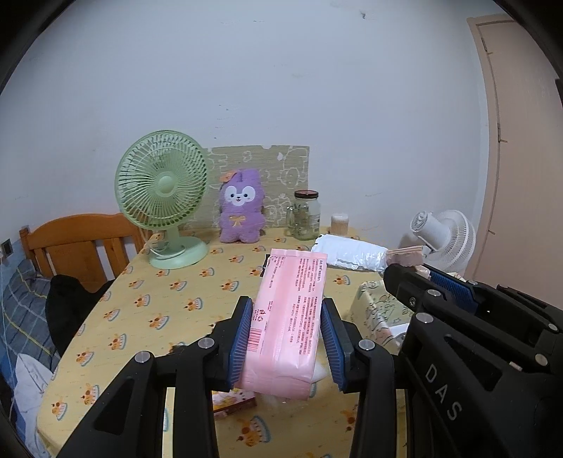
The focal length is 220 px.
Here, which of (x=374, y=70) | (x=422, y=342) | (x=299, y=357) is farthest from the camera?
(x=374, y=70)

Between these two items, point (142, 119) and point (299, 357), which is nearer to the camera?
point (299, 357)

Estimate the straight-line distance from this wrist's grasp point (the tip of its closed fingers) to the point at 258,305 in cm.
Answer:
1.9

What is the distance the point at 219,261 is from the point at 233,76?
0.567m

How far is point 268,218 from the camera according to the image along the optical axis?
72.8 cm

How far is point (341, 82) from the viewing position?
0.561 m

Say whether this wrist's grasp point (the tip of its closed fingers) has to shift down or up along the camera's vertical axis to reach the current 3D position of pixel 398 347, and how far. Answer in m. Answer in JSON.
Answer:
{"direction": "down", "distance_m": 0.058}

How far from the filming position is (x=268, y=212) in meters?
0.719

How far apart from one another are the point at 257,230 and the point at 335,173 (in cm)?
32.9

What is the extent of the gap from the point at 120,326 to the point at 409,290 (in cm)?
42.1

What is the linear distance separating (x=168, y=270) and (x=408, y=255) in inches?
19.95

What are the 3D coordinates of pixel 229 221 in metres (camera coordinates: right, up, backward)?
(-0.154, 0.069, -0.599)

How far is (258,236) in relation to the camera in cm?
62.7

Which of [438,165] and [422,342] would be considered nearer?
[422,342]

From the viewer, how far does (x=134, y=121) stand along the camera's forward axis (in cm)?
50.3

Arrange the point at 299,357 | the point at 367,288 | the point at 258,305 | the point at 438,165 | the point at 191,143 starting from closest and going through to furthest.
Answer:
the point at 299,357, the point at 258,305, the point at 367,288, the point at 191,143, the point at 438,165

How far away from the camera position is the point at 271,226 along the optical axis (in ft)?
2.422

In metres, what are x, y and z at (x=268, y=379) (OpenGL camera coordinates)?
(-0.008, -0.066, -0.093)

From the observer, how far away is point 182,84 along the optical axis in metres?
0.489

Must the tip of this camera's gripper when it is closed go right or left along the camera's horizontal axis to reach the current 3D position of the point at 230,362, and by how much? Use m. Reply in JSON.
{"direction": "left", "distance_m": 0.020}

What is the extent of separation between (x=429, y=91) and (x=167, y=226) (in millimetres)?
1071

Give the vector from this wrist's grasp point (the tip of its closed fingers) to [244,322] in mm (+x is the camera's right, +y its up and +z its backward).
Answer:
(-19, -2, 31)

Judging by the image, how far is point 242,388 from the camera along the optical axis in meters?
0.094

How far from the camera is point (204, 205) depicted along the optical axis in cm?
67.3

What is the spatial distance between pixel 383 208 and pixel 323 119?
401 millimetres

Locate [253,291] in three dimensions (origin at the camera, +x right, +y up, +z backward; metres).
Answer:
(-0.058, -0.088, -0.413)
